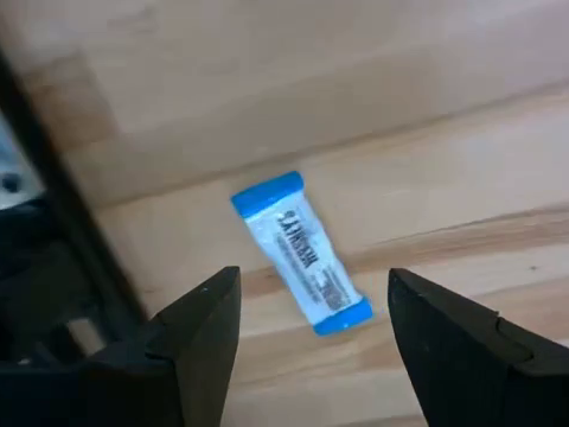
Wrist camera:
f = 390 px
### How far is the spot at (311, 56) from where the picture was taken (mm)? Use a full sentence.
The distance between the lens and the spot at (311, 56) is 166 millimetres.

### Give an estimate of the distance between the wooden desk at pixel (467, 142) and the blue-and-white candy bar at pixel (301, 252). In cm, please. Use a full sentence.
The direct distance between the wooden desk at pixel (467, 142) and the blue-and-white candy bar at pixel (301, 252) works out to 9.4 centimetres.

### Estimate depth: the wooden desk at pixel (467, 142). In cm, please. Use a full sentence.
The wooden desk at pixel (467, 142) has a depth from the camera of 17.8 centimetres.

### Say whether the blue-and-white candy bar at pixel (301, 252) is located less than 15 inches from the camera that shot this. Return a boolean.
True

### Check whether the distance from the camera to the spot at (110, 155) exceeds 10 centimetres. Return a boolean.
True

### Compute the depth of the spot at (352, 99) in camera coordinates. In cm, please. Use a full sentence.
In this image, the depth of the spot at (352, 99) is roughly 17.3 centimetres.

